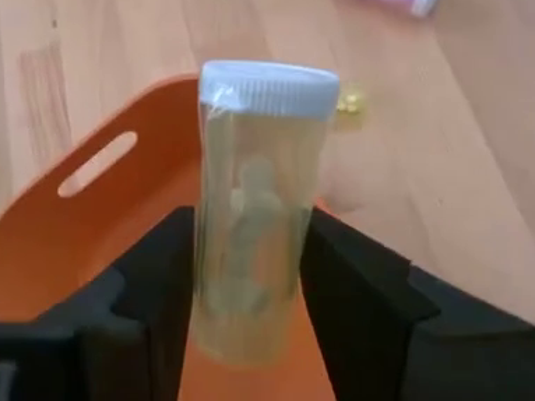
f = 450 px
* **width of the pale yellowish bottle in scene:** 0.9 inches
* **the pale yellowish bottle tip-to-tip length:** 2.6 inches
